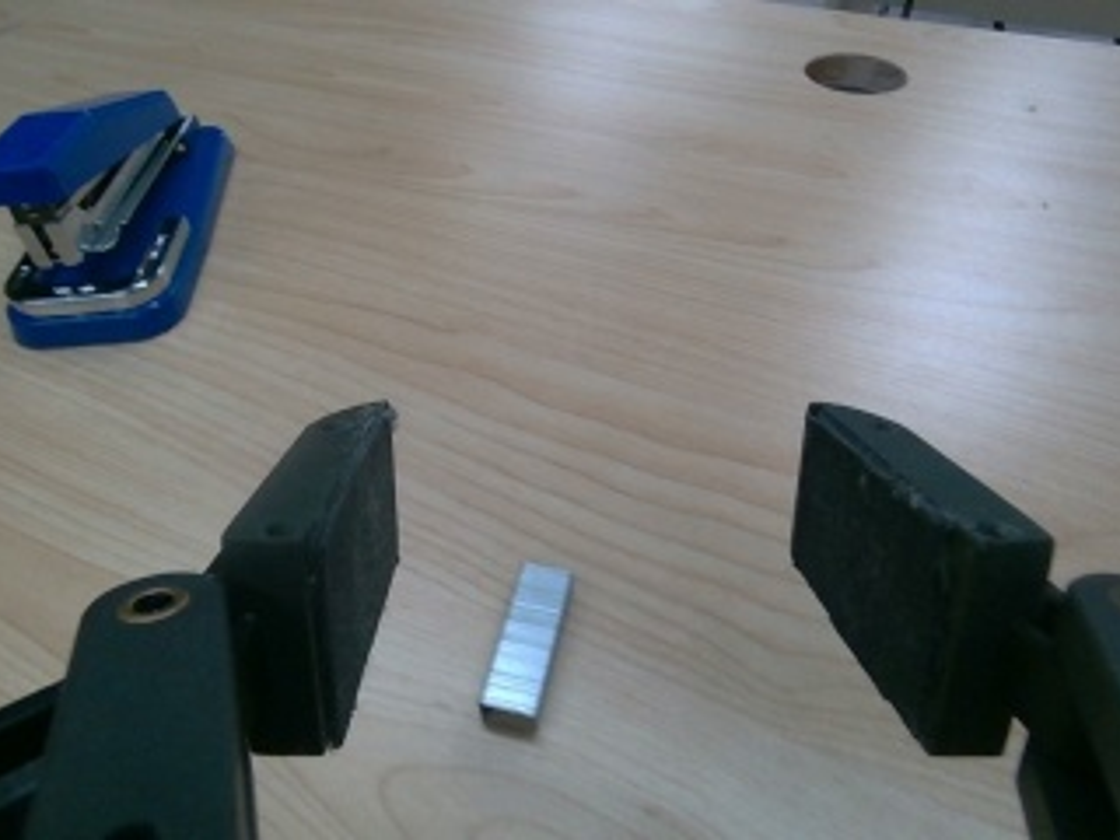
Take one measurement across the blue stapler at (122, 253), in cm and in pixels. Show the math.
Actual size ≈ 7.8 cm
Opposite edges: (87, 103), (142, 339)
Size in the image = √((142 − 87)² + (339 − 103)²) = 242 px
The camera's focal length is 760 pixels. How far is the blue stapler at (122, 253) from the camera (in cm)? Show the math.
Depth = focal length × actual size / size in the image = 760 × 7.8 / 242 = 24.5 cm
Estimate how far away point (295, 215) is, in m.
0.306
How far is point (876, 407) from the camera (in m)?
0.225
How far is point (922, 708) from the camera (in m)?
0.073
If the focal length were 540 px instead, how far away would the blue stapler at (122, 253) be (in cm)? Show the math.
Depth = focal length × actual size / size in the image = 540 × 7.8 / 242 = 17.4 cm
